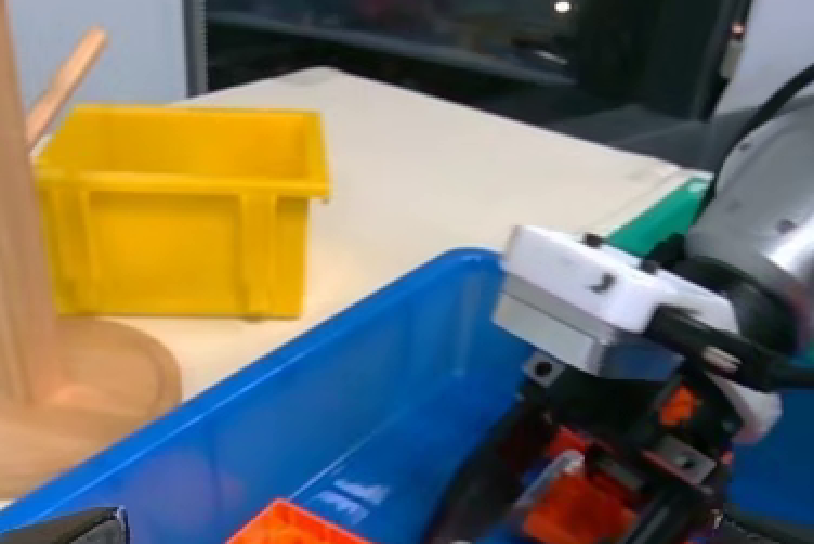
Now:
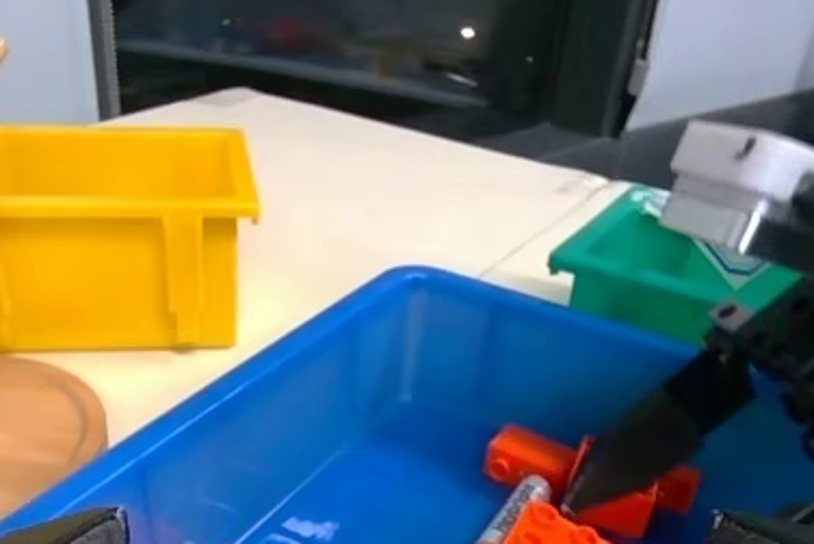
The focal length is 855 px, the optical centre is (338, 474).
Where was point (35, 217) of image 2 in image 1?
[125, 192]
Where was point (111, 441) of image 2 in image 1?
[183, 398]
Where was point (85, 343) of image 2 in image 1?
[165, 309]
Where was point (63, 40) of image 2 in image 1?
[156, 16]
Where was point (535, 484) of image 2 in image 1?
[571, 458]
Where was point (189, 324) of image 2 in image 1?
[259, 295]
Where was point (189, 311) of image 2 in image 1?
[260, 283]
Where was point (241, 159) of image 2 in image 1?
[317, 141]
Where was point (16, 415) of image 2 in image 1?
[100, 372]
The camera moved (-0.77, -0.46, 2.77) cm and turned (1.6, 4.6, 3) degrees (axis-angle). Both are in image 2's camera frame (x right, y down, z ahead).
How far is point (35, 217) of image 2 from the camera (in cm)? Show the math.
In image 1: (125, 192)
Lens distortion: small
Corrected for the turn = (125, 192) rotated by (-1.6, -4.6, -3) degrees = (38, 225)
Disparity in y = 225 − 217 = 8 px, too small to triangulate
Depth by eye ≈ 36.3 cm
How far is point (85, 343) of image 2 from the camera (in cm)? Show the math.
In image 1: (165, 309)
Lens distortion: small
Corrected for the turn = (165, 309) rotated by (-1.6, -4.6, -3) degrees = (85, 342)
Disparity in y = 342 − 343 = -1 px, too small to triangulate
Depth by eye ≈ 40.6 cm
